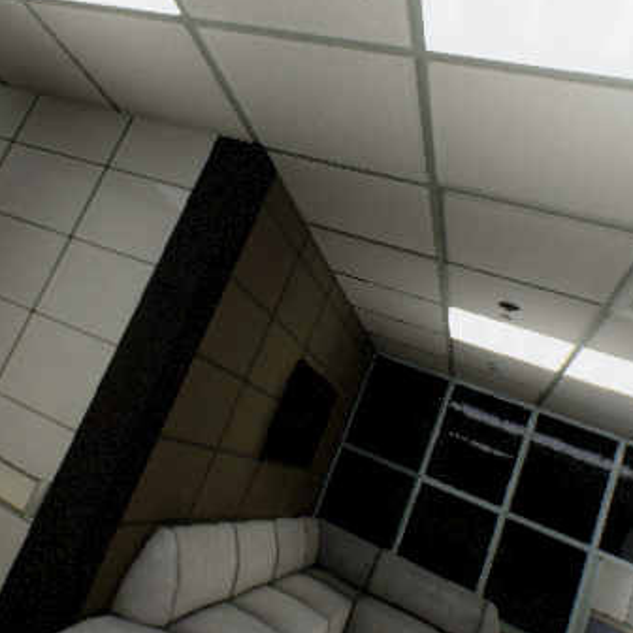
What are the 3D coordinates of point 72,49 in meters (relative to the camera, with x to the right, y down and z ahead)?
(-1.32, -1.44, 3.05)

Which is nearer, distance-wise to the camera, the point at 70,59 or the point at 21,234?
the point at 70,59

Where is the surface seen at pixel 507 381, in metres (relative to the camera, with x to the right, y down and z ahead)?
(2.01, 0.67, 6.73)

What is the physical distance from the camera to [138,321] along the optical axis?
10.5ft

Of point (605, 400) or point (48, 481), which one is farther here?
point (605, 400)

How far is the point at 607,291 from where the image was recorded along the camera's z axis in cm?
349

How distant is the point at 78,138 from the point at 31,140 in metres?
0.37

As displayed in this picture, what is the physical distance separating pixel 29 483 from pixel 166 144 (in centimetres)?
203

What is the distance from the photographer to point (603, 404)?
6.03 m

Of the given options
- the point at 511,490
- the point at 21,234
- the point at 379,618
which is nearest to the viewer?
the point at 21,234

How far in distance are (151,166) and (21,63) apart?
1046 millimetres

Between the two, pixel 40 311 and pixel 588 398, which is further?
pixel 588 398

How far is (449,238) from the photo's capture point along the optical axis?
11.8 feet

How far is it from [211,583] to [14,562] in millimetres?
1519

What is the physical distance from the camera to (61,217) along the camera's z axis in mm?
3528

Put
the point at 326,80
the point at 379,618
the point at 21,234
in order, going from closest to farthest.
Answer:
1. the point at 326,80
2. the point at 21,234
3. the point at 379,618

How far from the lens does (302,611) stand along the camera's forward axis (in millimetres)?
5117

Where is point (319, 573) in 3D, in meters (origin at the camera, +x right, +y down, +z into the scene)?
(-0.01, 2.81, 6.89)

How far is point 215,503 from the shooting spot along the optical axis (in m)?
4.49

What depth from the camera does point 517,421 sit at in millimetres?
7477

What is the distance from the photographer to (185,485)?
3.89 metres

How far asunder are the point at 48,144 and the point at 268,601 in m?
3.79

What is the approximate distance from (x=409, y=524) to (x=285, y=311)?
13.1ft
